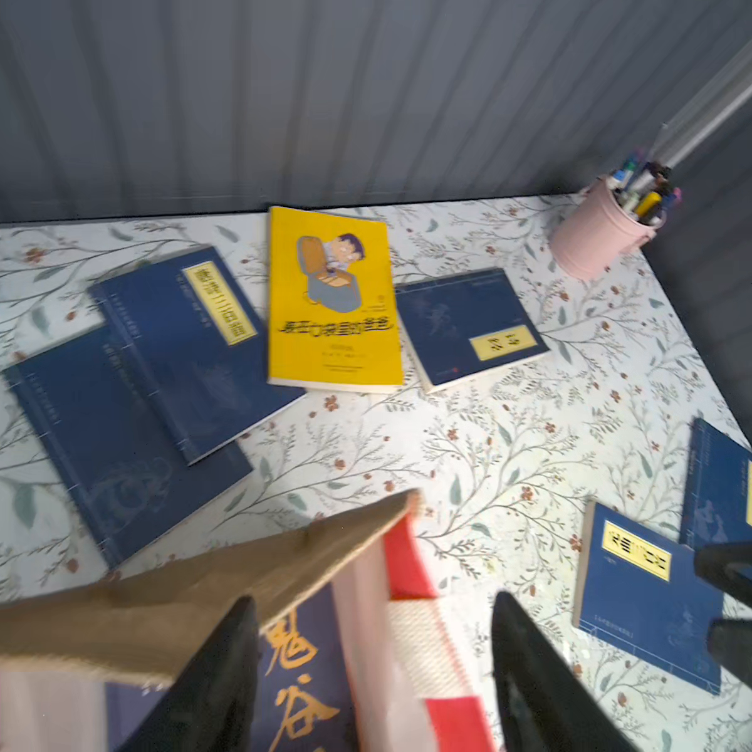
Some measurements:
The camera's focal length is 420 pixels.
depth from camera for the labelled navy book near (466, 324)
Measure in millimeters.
527 millimeters

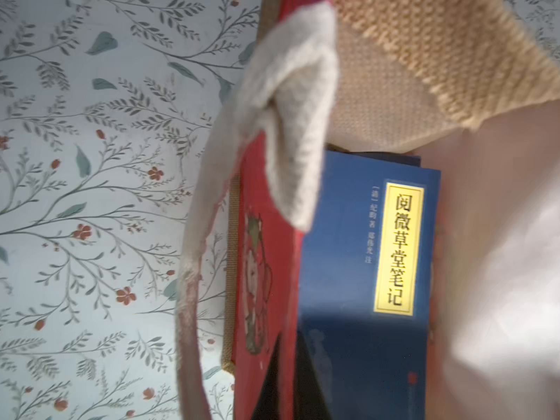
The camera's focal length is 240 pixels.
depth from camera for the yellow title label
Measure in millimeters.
167 millimeters

